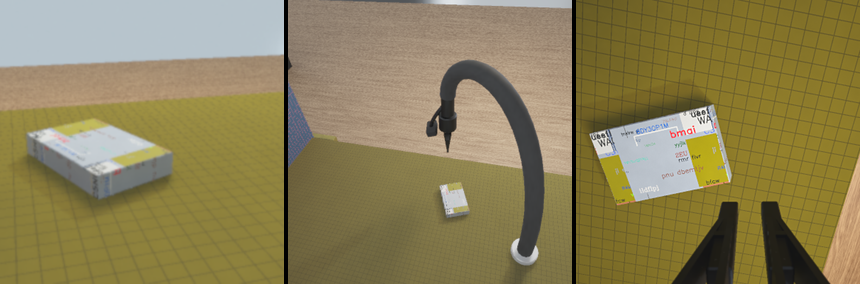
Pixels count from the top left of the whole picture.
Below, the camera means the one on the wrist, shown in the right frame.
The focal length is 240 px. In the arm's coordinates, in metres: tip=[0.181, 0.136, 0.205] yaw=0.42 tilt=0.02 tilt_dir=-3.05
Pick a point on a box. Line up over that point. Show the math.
Box: pixel (663, 155)
Where the gripper would land: (752, 132)
Gap right in the image ~ -0.103 m
Gap up in the image ~ -0.022 m
Image right, in the arm's axes = (cos(yaw), sin(yaw)) = (cos(0.42), sin(0.42)) = (0.913, 0.408)
Image up, in the arm's axes = (-sin(yaw), cos(yaw)) = (-0.408, 0.913)
Move = gap right * image right + gap up * image up = -0.103 * (0.913, 0.408) + (-0.022) * (-0.408, 0.913) = (-0.085, -0.062) m
New position = tip + move = (0.181, 0.136) + (-0.085, -0.062) = (0.096, 0.074) m
Distance to move = sqrt((-0.085)**2 + (-0.062)**2) = 0.105 m
Lined up before the move (within 0.02 m)? 0.105 >= 0.02, so no
